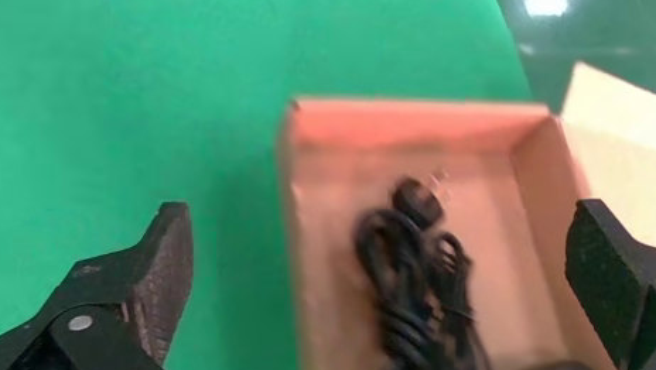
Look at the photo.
Of the spot at pixel (375, 198) and the spot at pixel (631, 140), the one farther from the camera is the spot at pixel (631, 140).
Along the camera's viewing axis, the spot at pixel (290, 95) is 396 millimetres out.
Relative to the camera, the spot at pixel (67, 44) sits at a depth of 372 millimetres.
The actual distance between the spot at pixel (228, 27) and the spot at pixel (523, 165) is close to 210 millimetres.
Taking depth into account, the spot at pixel (631, 140) and the spot at pixel (375, 198) are 193 millimetres apart.
Measured from the camera, the spot at pixel (598, 141) is 400 millimetres away.
The camera is separated from the spot at pixel (523, 165) by 382 millimetres.
The distance from the camera to the spot at pixel (228, 27) is 408 millimetres.
